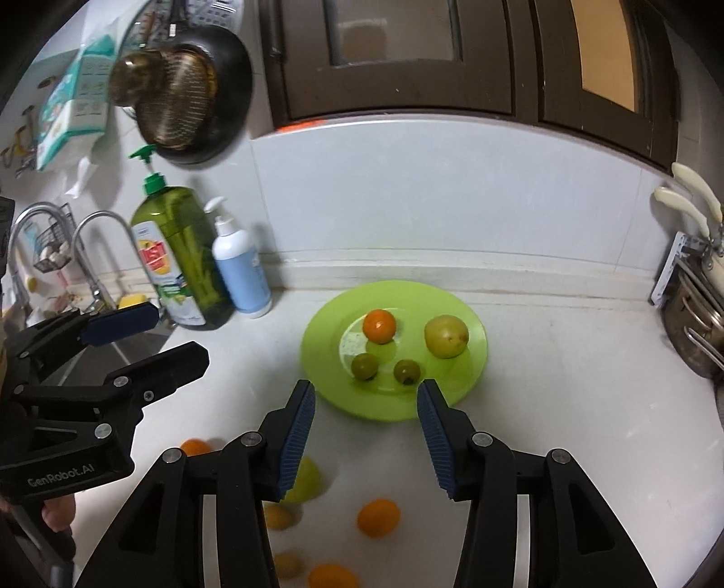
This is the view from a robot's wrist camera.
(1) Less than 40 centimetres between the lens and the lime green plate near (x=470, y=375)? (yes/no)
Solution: yes
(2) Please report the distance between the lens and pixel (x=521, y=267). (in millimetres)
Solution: around 372 millimetres
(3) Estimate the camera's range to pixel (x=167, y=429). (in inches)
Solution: around 10.1 inches
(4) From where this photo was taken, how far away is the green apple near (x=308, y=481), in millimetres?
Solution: around 191 millimetres
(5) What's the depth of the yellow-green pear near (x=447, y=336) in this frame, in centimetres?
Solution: around 28.4 centimetres
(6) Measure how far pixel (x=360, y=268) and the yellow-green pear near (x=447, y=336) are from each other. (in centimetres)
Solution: around 18.3 centimetres
